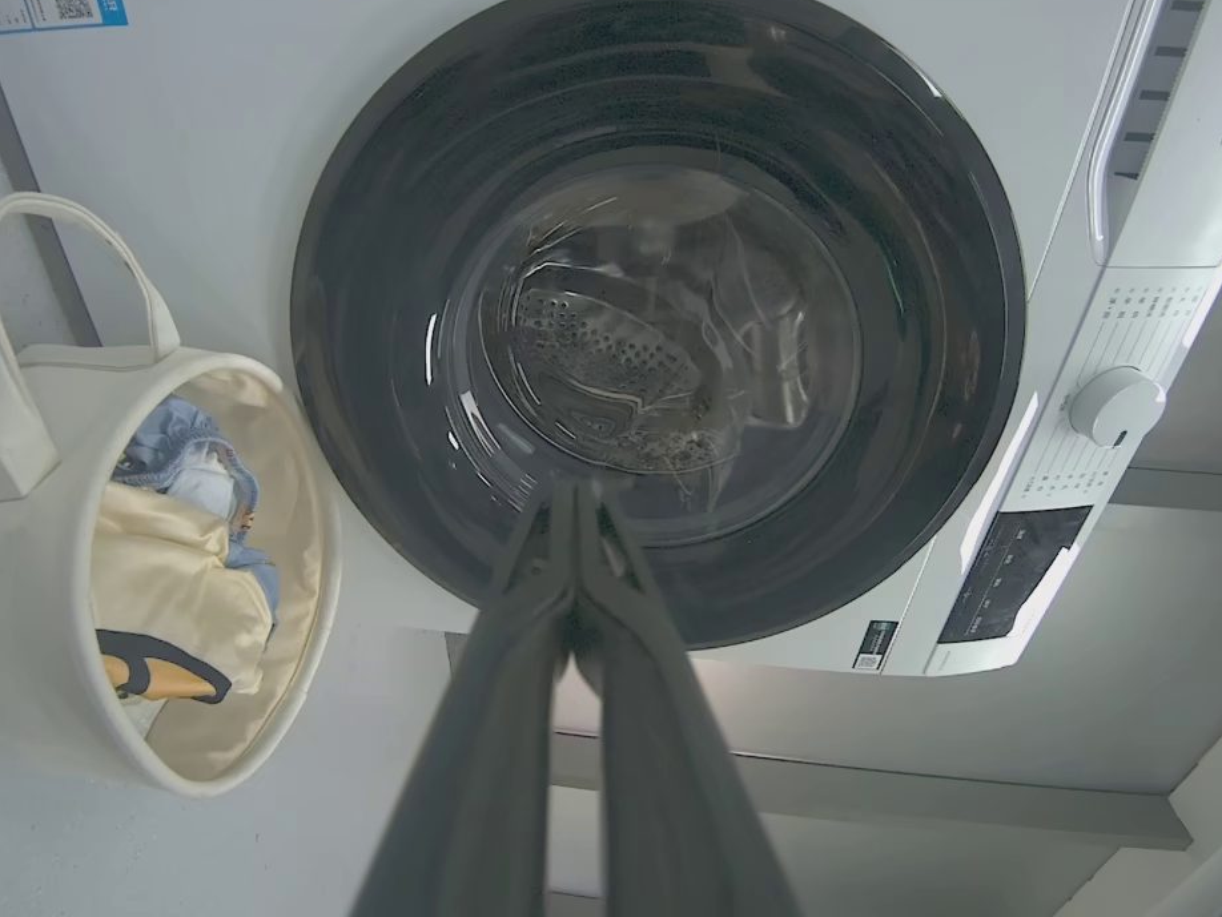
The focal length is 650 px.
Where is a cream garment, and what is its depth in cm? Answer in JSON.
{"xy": [177, 606], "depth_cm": 39.6}
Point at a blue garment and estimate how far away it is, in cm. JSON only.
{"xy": [177, 435], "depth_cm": 43.4}
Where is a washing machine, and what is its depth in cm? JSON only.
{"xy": [751, 236], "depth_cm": 43.3}
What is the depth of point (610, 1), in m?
0.33
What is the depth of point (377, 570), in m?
0.63
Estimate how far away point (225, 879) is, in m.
0.83
